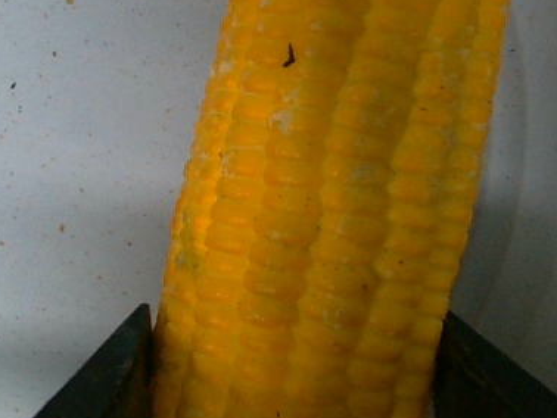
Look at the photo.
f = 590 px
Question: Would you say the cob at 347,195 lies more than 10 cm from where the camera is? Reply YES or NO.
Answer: NO

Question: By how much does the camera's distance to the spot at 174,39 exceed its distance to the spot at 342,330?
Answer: Around 4.4 cm

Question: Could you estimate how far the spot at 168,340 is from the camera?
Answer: Around 8.8 cm

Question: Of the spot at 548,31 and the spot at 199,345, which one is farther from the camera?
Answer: The spot at 548,31

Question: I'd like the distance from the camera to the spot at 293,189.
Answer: Around 8.0 cm

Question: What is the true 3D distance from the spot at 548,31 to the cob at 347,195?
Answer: Around 5.9 cm

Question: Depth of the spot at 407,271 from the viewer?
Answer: Around 8.2 cm

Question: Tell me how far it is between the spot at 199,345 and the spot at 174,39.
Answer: Around 7.0 cm

